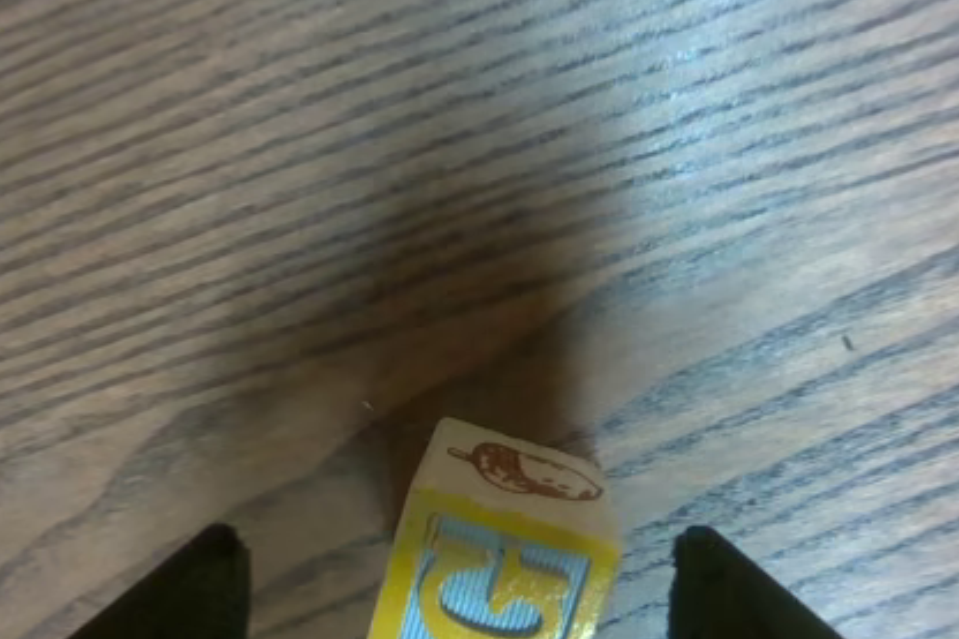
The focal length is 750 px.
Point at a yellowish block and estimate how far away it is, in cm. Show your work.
Position in the image: (506, 552)
Opposite edges: (394, 538), (603, 604)
Span in the image = sqrt((603 - 394)^2 + (604 - 538)^2) = 219 px
Real span ≈ 3.0 cm
Distance from the camera = focal length * real span / span in the image = 750 * 3.0 / 219 = 10.3 cm
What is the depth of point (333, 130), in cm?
12.6
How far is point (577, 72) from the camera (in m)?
0.120
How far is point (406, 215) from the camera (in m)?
0.127
